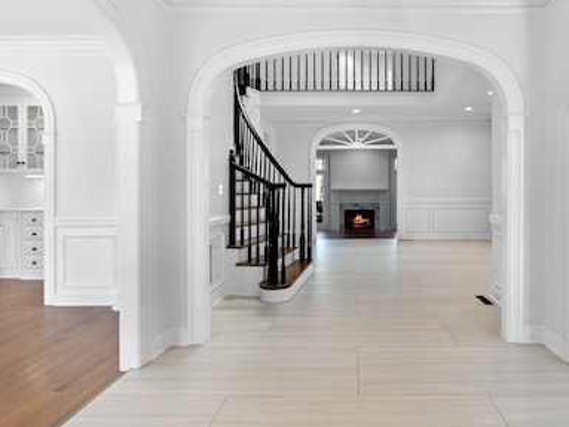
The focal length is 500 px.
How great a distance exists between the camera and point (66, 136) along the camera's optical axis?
5.77 metres

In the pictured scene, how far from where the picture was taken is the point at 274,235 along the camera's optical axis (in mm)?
5567

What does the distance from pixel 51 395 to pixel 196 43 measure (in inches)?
105

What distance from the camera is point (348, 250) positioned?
31.8 feet

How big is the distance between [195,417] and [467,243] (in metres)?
8.63

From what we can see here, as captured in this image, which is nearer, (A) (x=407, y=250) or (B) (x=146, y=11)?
(B) (x=146, y=11)

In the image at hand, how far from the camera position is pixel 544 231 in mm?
3780

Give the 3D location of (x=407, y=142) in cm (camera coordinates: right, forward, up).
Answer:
(288, 1130, 166)

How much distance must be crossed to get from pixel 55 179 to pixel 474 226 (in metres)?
8.70

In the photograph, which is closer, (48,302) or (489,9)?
(489,9)

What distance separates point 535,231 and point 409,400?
181cm

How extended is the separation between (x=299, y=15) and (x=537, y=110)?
2.07 metres

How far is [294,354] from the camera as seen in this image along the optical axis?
12.7 feet

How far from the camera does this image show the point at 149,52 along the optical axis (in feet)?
12.5

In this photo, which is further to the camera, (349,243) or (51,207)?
(349,243)

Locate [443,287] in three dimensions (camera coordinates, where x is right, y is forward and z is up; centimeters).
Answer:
(197, 601, -92)

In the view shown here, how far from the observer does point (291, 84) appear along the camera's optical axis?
1030cm

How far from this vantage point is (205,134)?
420cm

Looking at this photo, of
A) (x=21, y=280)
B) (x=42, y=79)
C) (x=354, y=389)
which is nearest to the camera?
(x=354, y=389)

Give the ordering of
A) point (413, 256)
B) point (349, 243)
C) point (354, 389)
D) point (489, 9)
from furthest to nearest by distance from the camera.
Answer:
1. point (349, 243)
2. point (413, 256)
3. point (489, 9)
4. point (354, 389)

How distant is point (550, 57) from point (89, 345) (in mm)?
4341

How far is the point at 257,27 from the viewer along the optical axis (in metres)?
4.01

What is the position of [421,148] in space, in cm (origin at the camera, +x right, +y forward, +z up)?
(319, 1126, 152)
